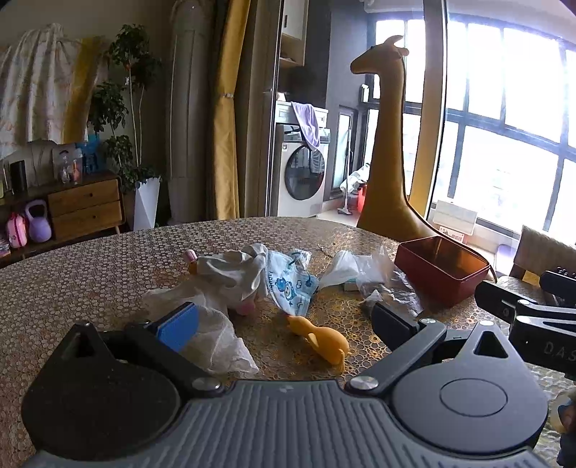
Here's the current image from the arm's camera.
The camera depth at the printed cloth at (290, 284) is 43 cm.
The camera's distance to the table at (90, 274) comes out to 47 cm.
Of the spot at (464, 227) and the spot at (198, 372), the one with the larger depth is the spot at (464, 227).
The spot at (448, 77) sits 90 cm from the camera.
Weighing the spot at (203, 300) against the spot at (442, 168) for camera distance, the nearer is the spot at (203, 300).
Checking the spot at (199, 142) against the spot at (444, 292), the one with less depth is the spot at (444, 292).
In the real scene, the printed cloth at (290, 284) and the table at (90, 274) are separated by 43 cm, point to point.
